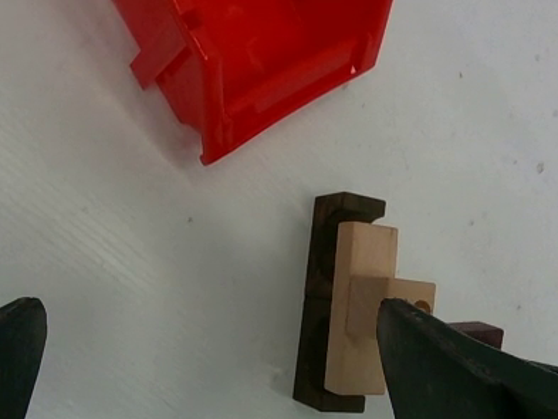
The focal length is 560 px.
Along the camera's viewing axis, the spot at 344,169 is 34.8 cm out.
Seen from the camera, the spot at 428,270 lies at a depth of 37.5 cm.
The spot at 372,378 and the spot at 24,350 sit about 20.4 cm from each other.
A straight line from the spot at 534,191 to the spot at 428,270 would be 12.1 cm long.
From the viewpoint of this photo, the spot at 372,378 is 29.2 cm away.
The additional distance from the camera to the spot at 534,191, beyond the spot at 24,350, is 30.0 cm.
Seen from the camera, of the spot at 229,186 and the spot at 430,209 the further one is the spot at 430,209.
